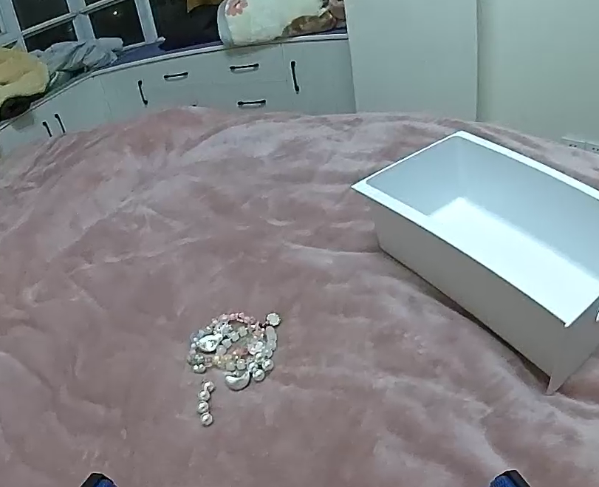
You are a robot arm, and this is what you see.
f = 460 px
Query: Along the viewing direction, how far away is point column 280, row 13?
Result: 1599mm.
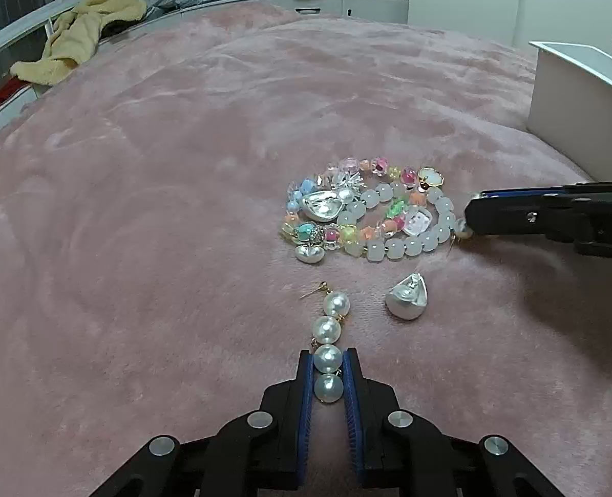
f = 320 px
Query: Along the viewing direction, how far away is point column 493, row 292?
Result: 126mm.
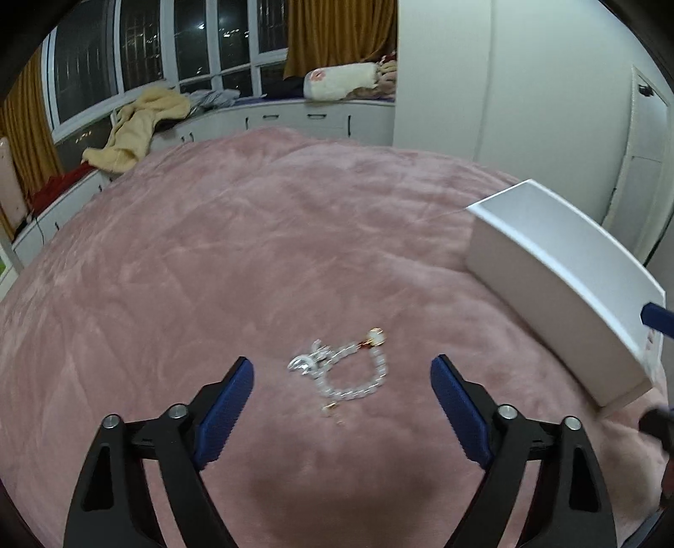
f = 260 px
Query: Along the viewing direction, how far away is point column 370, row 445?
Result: 182mm.
